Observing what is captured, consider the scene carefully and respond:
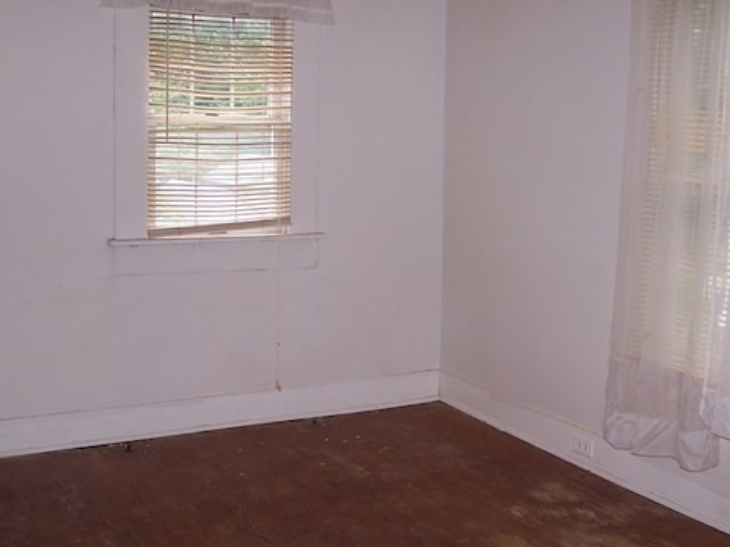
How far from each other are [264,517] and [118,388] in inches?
46.3

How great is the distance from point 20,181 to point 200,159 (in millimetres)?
820

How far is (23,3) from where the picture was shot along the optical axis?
4.36m

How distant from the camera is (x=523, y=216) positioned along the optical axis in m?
4.85

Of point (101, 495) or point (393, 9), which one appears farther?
point (393, 9)

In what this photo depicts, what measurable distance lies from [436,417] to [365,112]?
1.67 meters

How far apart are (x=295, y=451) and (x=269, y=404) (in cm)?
47

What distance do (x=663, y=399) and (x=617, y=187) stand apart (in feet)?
3.12

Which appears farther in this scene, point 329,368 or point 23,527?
point 329,368

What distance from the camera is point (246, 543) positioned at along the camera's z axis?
12.4 ft

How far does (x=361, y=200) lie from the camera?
525 centimetres

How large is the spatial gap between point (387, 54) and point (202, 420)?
6.98 feet

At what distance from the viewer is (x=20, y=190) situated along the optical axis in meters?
4.45

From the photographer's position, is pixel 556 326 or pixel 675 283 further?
pixel 556 326

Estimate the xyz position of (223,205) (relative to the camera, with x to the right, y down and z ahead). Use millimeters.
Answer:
(-693, -335, 4869)

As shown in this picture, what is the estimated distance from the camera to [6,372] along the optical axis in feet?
14.9

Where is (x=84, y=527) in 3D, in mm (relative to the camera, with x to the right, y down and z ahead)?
(-1078, 979, 3882)

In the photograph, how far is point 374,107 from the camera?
5.22m

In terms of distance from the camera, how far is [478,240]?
205 inches

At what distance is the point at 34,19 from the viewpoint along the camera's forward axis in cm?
439

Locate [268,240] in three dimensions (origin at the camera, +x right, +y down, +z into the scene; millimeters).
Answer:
(-490, -167, 5006)
